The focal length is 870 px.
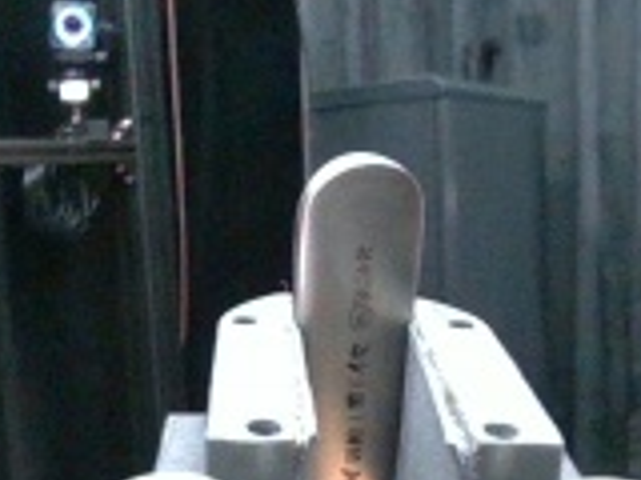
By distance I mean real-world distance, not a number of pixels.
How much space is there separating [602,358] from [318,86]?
1063 mm

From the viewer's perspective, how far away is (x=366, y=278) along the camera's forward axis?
9.6cm

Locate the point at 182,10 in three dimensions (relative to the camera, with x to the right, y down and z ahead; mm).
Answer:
(-253, -416, 1611)

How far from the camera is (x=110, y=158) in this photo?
1.526 metres

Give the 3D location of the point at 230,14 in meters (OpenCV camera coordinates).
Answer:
(-0.163, -0.402, 1.590)

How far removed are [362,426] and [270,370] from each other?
20mm

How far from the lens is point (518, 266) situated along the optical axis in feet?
6.347

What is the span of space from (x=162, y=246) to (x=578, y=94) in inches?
41.99

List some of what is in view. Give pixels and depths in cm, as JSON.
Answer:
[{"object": "metal handle", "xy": [354, 234], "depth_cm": 9.5}]

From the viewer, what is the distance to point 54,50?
149.1 centimetres

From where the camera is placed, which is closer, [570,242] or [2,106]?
[2,106]

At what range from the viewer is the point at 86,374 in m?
1.536

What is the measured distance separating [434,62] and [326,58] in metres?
0.332

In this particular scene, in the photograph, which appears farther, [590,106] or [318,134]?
[590,106]

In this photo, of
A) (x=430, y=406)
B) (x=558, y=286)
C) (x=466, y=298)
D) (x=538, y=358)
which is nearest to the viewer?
(x=430, y=406)

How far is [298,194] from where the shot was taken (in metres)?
1.586

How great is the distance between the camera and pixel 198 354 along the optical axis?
5.432ft

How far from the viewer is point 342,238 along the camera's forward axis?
9.5 cm
